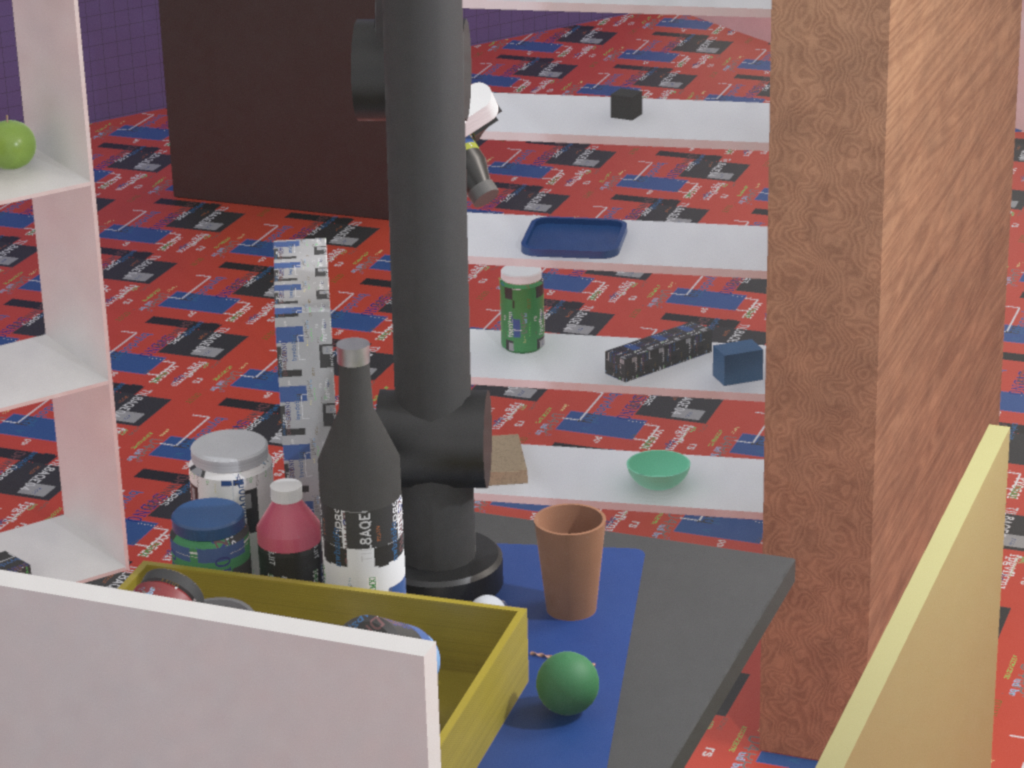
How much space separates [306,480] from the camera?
8.321ft

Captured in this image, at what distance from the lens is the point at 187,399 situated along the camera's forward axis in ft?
15.009

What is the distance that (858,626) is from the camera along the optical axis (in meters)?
3.330

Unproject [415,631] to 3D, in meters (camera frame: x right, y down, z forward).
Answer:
(-0.085, 0.219, 2.314)

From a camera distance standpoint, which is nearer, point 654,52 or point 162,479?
point 162,479

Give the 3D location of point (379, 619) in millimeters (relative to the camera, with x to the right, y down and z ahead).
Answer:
(-114, 203, 2254)

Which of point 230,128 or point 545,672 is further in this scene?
point 230,128

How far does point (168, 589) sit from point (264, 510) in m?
0.283

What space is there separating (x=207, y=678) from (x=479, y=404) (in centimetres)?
80.9

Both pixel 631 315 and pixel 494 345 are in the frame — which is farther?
pixel 631 315

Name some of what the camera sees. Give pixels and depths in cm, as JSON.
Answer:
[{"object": "ball", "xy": [567, 683], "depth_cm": 231.6}, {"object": "bottle", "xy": [360, 485], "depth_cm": 238.8}]

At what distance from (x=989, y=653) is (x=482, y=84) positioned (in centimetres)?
75.2

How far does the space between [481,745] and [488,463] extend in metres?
0.344

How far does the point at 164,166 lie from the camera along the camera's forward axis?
18.902ft

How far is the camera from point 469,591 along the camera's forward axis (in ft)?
8.283

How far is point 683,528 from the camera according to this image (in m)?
4.067

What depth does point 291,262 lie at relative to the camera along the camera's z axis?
259.0cm

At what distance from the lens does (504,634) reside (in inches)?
91.89
